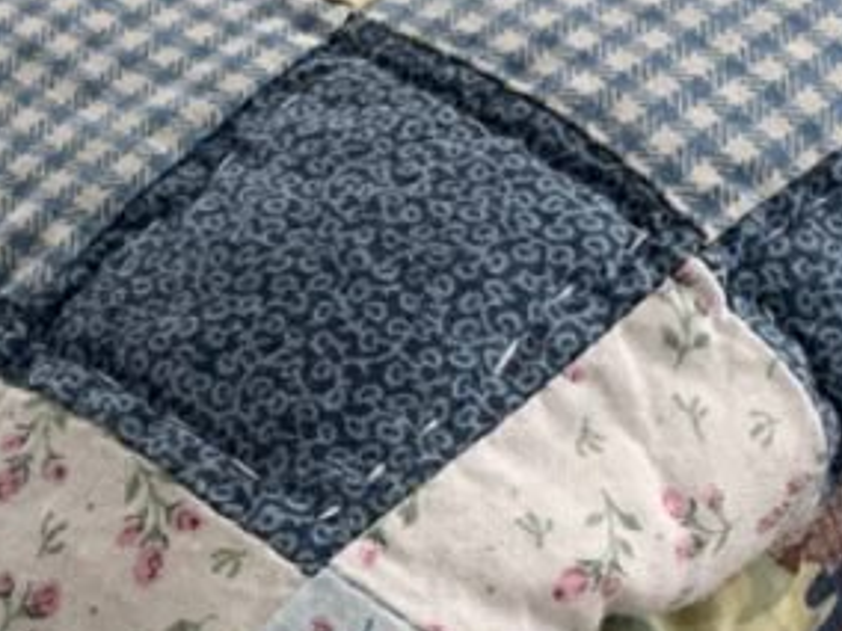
Depth to the solid blue fabric square at column 357, row 285, please. Roughly is fine. Reply in plain English.
Answer:
From where the picture was taken, the solid blue fabric square at column 357, row 285 is about 63 centimeters away.
Guess how far the blue and white checked square at column 713, row 25 is from the lens. Roughly is fine. Reply in plain English.
Answer:
The z-distance from the camera to the blue and white checked square at column 713, row 25 is 66 centimeters.
Depth estimate for the point at column 567, row 475, please. Roughly is fine. Reply in plain English.
Answer:
From the viewpoint of this photo, the point at column 567, row 475 is 62 centimeters away.
What's the depth of the point at column 638, row 128 in this frame? Roughly is fine. Reply in plain English.
Answer:
The camera is separated from the point at column 638, row 128 by 65 centimeters.
I'm checking: the point at column 354, row 433 further than 30 centimeters from the camera?
Answer:
yes
